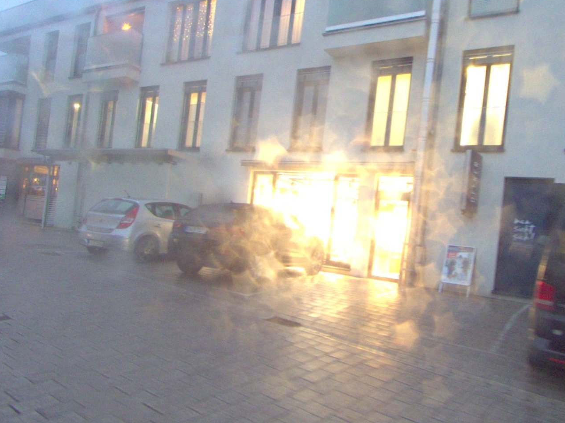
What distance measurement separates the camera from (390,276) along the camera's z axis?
13.1 metres

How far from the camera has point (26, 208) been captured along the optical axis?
2266cm

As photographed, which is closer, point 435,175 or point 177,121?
point 435,175

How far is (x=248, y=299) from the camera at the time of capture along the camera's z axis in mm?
7370

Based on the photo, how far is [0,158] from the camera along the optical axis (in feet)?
75.4

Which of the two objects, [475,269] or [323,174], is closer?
[475,269]

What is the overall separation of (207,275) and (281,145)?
5.92m

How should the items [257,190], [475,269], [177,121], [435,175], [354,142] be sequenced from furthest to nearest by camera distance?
1. [177,121]
2. [257,190]
3. [354,142]
4. [435,175]
5. [475,269]

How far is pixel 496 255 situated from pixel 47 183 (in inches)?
654

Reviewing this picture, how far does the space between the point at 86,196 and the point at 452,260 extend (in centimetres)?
1567

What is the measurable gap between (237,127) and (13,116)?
13.9m

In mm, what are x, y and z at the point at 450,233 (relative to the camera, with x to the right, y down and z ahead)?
(4148, 514, 10422)

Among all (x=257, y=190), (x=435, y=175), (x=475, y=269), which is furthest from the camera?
(x=257, y=190)

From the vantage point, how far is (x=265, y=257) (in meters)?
8.78

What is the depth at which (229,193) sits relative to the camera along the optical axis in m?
14.8

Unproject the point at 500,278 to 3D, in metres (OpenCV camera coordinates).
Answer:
(5.11, 1.51, 9.75)

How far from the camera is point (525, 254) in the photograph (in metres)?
9.57

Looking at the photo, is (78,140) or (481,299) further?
(78,140)

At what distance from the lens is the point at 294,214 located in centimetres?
1363

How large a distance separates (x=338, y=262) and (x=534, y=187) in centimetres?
537

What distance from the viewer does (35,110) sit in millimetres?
22499

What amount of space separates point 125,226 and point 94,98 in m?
11.8

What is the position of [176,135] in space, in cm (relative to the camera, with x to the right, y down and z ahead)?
(-383, -264, 1656)
